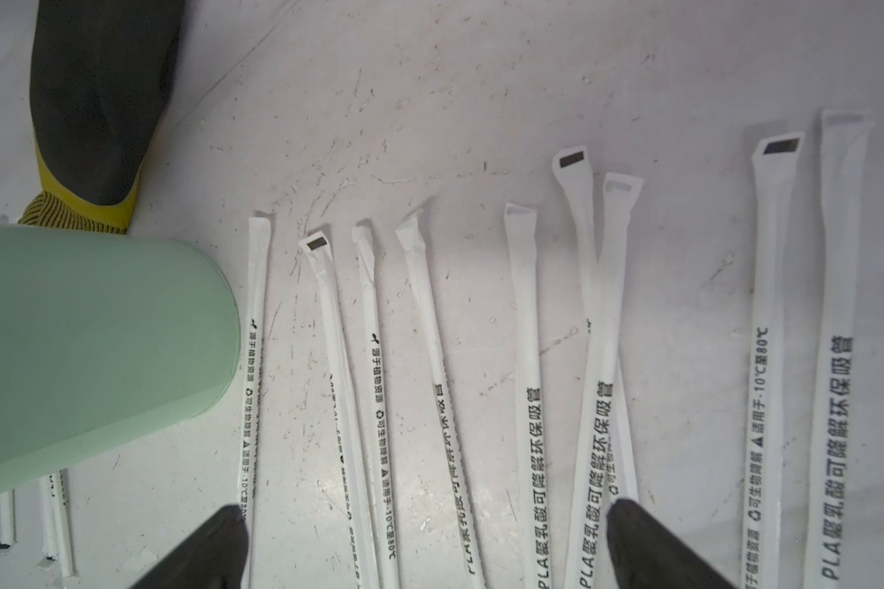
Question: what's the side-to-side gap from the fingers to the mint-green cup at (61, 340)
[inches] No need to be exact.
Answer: Should be 5 inches left.

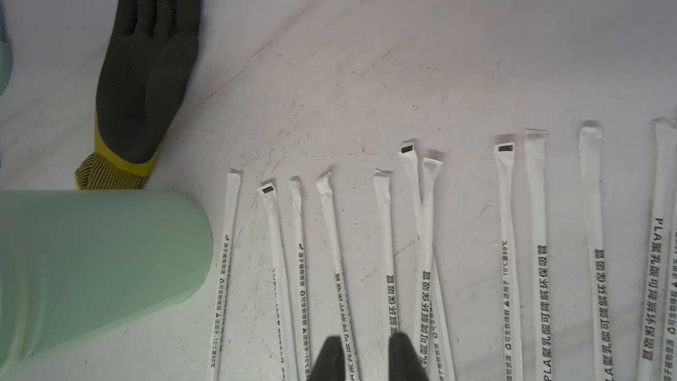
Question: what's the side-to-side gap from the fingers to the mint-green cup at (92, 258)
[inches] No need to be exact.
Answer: Should be 7 inches left.

